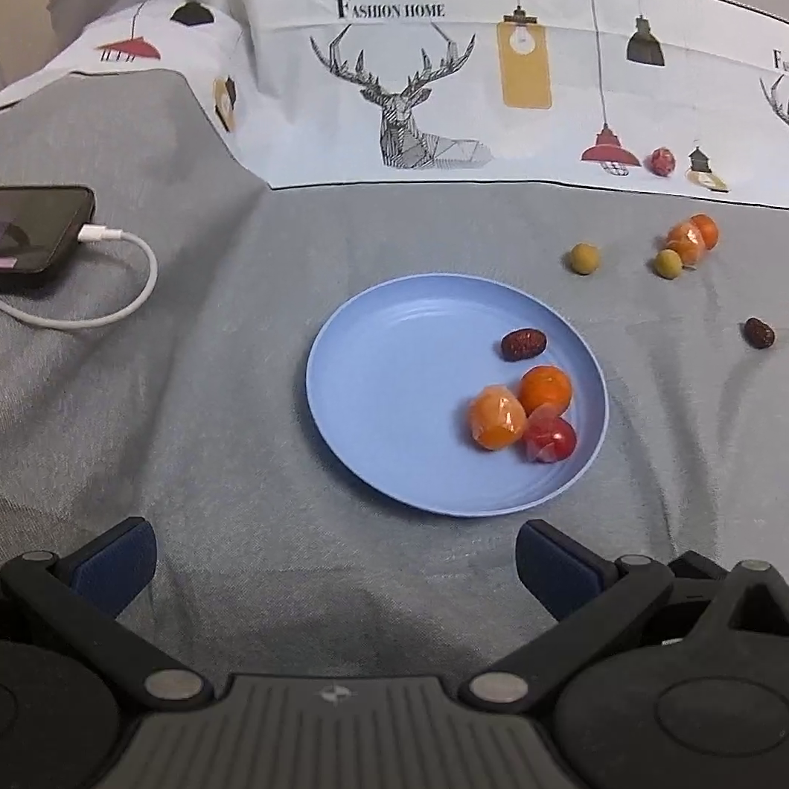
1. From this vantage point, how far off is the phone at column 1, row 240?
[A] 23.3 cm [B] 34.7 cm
A
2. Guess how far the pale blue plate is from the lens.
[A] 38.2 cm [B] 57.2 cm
A
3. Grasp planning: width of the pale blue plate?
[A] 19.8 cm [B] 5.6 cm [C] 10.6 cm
A
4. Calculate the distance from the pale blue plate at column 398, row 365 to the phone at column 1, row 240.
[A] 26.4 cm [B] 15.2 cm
A
